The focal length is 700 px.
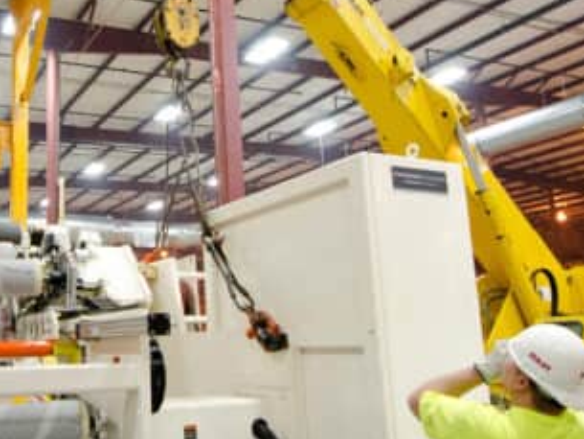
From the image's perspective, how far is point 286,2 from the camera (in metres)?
4.55

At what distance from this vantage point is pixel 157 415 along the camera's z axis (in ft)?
8.12

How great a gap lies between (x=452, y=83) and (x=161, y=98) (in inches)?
186

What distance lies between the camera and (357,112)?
529 inches

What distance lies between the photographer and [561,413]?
2.40 meters

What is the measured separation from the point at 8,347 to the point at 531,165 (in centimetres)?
1694

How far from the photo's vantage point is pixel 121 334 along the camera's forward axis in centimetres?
224

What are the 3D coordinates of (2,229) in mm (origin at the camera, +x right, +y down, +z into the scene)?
(-1073, 36, 2449)

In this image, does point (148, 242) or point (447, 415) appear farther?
point (148, 242)

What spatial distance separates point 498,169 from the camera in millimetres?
17159

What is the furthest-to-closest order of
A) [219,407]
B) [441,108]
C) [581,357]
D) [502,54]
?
[502,54]
[441,108]
[219,407]
[581,357]

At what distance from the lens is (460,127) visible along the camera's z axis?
4.70 metres

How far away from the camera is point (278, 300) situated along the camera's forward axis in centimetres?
312

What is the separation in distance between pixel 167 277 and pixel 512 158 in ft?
46.4

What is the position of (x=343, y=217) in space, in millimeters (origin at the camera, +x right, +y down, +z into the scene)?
(181, -8, 2822)

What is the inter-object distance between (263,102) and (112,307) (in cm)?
1033

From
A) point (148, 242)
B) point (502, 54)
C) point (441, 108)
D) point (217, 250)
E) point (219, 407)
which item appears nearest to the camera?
point (219, 407)

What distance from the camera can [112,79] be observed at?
10759 millimetres

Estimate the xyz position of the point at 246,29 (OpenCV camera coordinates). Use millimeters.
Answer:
(-669, -2619, 9738)

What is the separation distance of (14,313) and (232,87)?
280 centimetres

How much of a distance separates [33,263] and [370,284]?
1.23 metres

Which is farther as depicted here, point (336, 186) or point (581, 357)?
point (336, 186)
